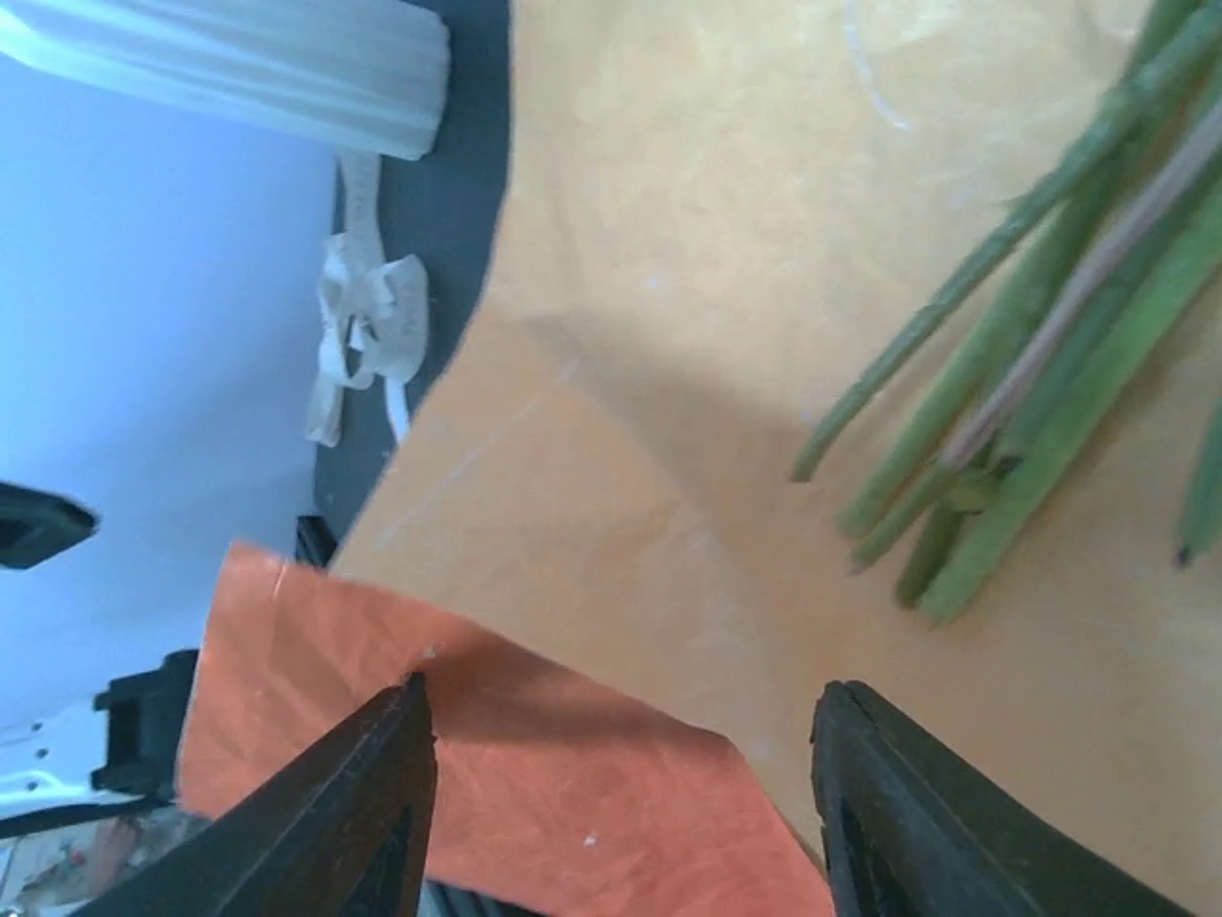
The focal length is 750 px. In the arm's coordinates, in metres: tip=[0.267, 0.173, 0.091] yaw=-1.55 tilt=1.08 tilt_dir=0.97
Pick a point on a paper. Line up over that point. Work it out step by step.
Paper: pixel (722, 230)
Spot straight below the gripper: (995, 654)
Gap right in the picture ≈ -0.072 m
Gap up in the picture ≈ 0.107 m
Picture right, in the arm's axes = (cos(yaw), sin(yaw)) = (cos(-1.55), sin(-1.55)) = (0.021, -1.000)
Picture up, in the arm's axes = (-sin(yaw), cos(yaw)) = (1.000, 0.021)
Move = gap right · picture right + gap up · picture up = -0.072 · (0.021, -1.000) + 0.107 · (1.000, 0.021) = (0.105, 0.074) m
Goal = tip + move = (0.267, 0.173) + (0.105, 0.074) = (0.372, 0.247) m
Distance to move = √(0.105² + 0.074²) = 0.128 m
Lined up to begin with (within 0.02 m)? 0.128 ≥ 0.02, so no
